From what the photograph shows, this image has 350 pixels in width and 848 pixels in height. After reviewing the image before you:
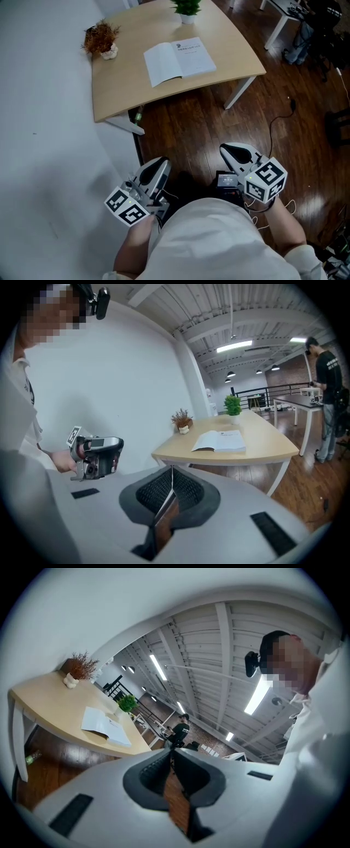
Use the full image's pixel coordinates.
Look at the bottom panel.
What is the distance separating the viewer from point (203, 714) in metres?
4.566

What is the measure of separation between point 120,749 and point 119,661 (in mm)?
5901

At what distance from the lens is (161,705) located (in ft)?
17.539

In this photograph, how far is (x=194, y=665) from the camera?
247.1 centimetres

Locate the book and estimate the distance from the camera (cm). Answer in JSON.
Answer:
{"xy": [105, 727], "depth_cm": 44.1}

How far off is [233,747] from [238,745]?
11.39 inches

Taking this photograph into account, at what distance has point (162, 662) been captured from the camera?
3426 millimetres

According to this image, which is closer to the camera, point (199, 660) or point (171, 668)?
point (199, 660)

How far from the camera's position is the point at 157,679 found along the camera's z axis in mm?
4722

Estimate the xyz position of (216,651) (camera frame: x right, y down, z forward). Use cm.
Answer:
(101.5, -134.7, 163.3)

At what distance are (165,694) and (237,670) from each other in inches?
160.72

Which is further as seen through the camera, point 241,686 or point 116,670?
point 116,670

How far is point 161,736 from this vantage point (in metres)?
1.960

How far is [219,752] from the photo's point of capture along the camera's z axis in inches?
157.17

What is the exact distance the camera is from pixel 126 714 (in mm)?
1170

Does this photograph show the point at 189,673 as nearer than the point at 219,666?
No

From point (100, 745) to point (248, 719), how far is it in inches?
147.84

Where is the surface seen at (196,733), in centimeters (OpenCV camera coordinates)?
(135.1, 150.5, 471.1)
